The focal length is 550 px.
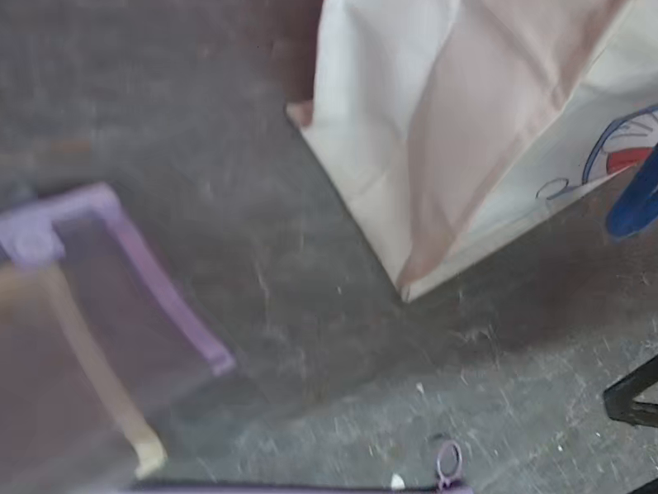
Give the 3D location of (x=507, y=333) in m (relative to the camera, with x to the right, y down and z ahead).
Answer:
(0.132, 0.059, 0.393)

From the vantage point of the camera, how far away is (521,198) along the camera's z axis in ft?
1.141

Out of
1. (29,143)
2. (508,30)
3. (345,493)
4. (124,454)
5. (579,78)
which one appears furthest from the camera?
(29,143)

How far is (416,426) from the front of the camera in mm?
346

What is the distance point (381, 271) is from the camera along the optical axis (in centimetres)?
39.1

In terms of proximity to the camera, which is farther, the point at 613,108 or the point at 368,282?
the point at 368,282

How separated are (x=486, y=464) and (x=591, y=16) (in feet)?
0.845

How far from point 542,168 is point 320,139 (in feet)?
0.524

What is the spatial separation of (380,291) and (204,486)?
0.153 m

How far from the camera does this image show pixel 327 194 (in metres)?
0.408

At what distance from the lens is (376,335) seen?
14.51 inches

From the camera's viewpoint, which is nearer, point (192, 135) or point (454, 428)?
point (454, 428)

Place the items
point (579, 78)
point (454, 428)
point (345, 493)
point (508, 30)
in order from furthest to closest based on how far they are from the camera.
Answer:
1. point (454, 428)
2. point (345, 493)
3. point (508, 30)
4. point (579, 78)

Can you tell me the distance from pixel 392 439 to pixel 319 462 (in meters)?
0.047

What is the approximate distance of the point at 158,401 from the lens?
325mm

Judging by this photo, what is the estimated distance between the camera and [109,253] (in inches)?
13.93

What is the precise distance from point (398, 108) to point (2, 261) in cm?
22.2

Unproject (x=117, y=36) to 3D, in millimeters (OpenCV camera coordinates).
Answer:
(-125, -122, 420)

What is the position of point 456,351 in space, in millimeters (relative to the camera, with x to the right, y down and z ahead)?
(89, 68, 377)

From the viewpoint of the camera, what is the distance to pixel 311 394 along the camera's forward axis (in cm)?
34.3

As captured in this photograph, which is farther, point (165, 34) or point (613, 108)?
point (165, 34)

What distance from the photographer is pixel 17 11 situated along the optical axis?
0.410 metres

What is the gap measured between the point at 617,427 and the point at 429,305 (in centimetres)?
17.4
